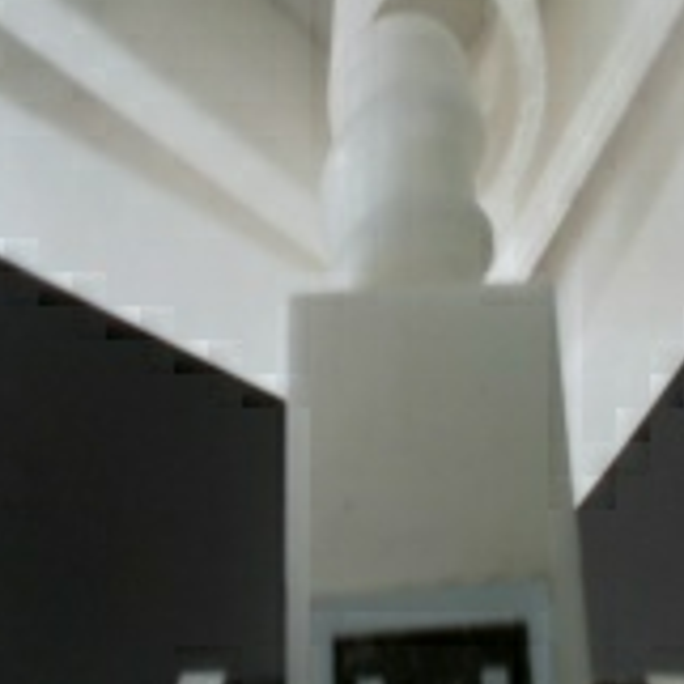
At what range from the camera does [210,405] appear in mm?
179

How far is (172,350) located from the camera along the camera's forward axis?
0.172 metres

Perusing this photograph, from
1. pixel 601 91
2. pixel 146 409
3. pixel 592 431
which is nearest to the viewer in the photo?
pixel 601 91

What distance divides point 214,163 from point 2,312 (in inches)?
3.28

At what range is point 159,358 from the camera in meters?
0.173

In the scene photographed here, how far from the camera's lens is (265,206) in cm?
11.8

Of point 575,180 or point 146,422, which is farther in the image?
point 146,422

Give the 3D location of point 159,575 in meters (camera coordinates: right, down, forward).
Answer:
(-0.058, 0.042, 0.216)

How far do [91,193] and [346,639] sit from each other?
70 millimetres

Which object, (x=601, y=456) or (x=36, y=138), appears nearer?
(x=36, y=138)

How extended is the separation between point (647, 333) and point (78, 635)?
0.192 meters

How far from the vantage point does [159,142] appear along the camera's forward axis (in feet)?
0.372

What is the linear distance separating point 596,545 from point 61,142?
0.518ft

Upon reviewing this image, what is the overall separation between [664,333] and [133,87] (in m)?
0.096

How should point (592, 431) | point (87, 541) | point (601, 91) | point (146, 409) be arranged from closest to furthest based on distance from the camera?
point (601, 91)
point (592, 431)
point (146, 409)
point (87, 541)

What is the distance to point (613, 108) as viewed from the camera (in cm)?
10.4

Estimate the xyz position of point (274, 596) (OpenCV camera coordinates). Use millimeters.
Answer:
(-22, 46, 217)

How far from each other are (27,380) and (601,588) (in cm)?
16.9

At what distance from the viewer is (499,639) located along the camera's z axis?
67 mm

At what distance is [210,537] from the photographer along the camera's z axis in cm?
20.6

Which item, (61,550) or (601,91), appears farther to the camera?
(61,550)

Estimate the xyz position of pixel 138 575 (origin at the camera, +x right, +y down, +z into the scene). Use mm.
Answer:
(-64, 42, 216)

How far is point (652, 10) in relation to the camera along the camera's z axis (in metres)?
0.097
